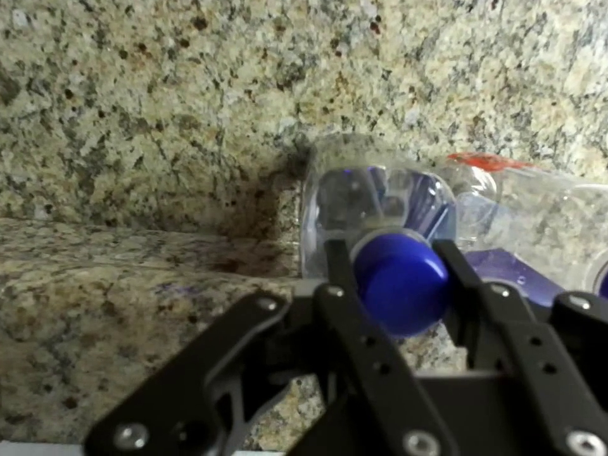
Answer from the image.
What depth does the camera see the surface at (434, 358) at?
22.4 centimetres.
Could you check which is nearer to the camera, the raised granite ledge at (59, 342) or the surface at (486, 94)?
The raised granite ledge at (59, 342).
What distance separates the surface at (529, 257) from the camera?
20.5 centimetres.
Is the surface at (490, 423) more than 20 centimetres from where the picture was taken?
No.
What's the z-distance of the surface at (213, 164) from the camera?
30.4 centimetres.
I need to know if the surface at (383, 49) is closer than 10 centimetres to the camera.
No.
